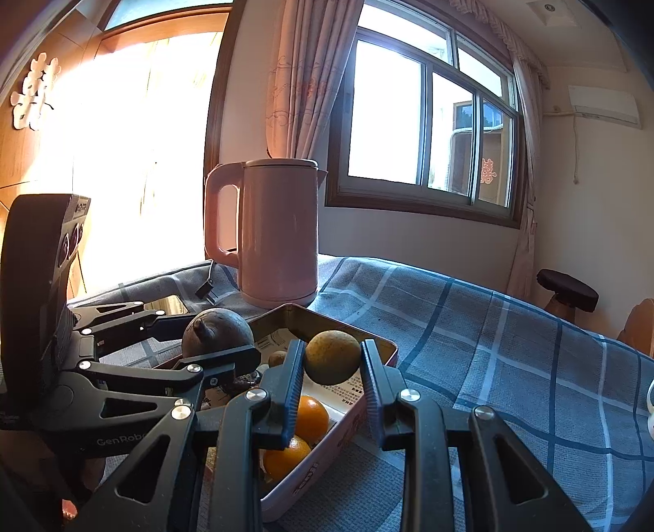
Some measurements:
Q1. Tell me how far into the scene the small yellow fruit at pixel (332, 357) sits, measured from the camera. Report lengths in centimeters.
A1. 10.4 centimeters

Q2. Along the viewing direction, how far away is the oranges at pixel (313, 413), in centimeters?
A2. 17.2 centimeters

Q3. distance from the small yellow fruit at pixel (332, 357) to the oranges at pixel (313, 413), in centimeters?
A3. 9.8 centimeters

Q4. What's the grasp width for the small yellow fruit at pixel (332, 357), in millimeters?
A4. 25 millimeters

